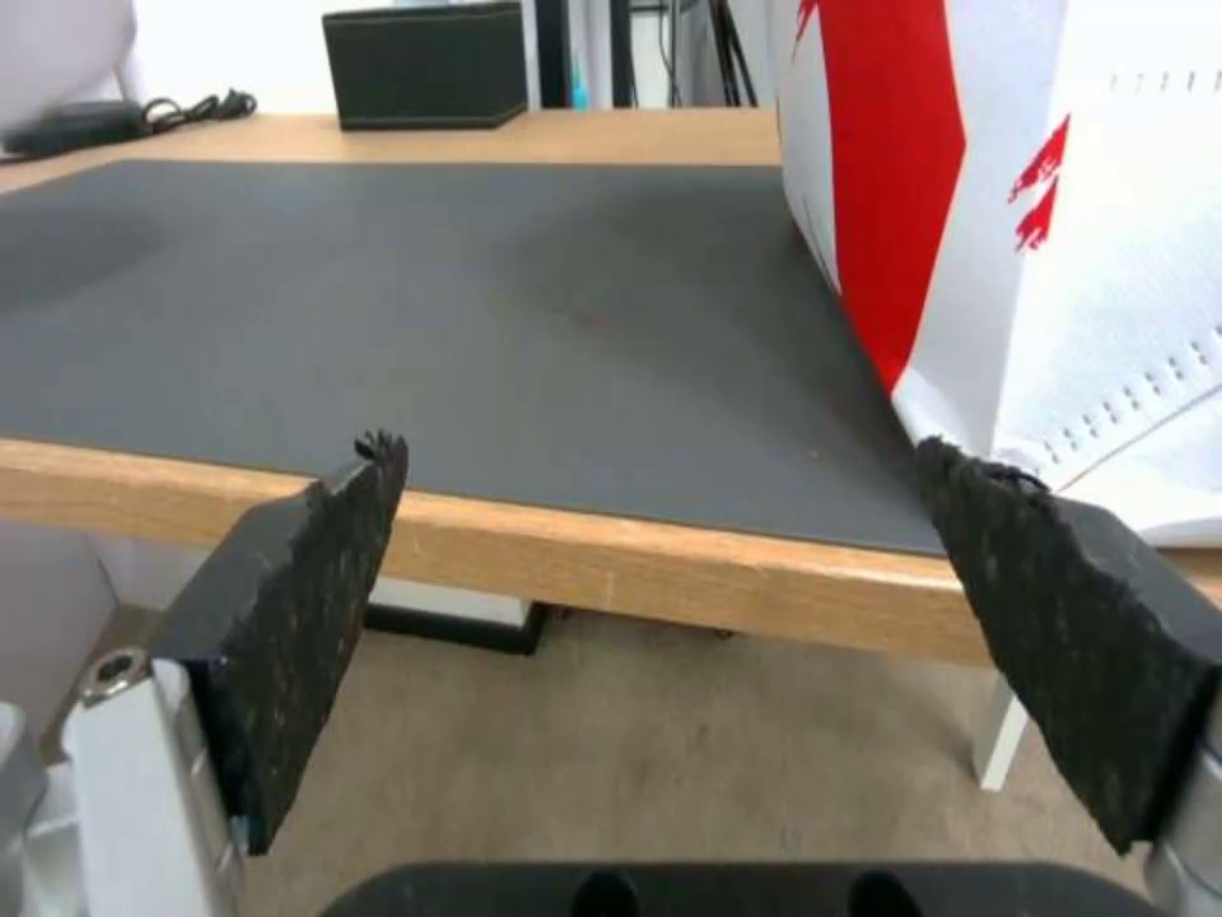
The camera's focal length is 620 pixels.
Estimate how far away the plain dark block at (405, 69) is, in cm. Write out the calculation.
Physical size ≈ 22.3 cm
Edges: (331, 73), (523, 63)
Apparent size = √((523 - 331)² + (73 - 63)²) = 192 px
Distance = focal length · physical size / apparent size = 620 · 22.3 / 192 = 72.0 cm
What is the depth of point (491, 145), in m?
0.667
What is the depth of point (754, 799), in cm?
102.6
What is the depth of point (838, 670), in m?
1.204
